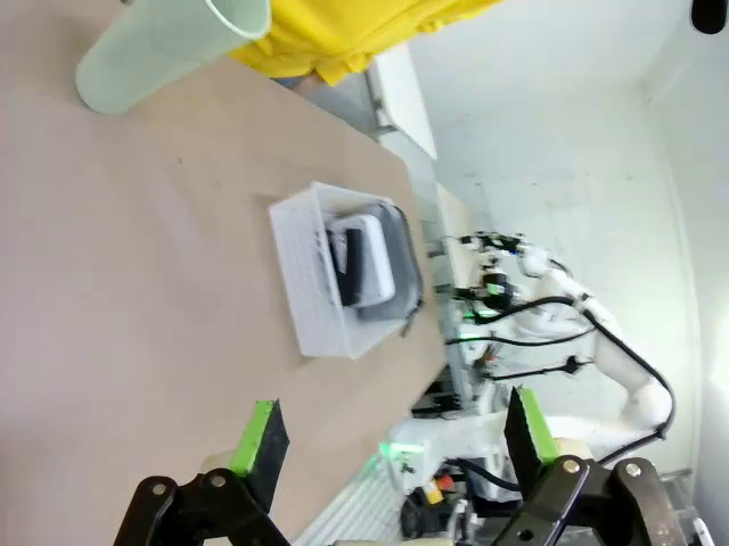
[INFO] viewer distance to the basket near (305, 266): 491mm
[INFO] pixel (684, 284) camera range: 2565mm
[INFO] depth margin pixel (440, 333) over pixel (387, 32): 547mm
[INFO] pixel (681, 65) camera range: 1887mm
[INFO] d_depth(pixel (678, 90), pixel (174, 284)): 1714mm
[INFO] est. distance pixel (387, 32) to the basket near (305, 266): 409mm
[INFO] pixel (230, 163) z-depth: 445mm
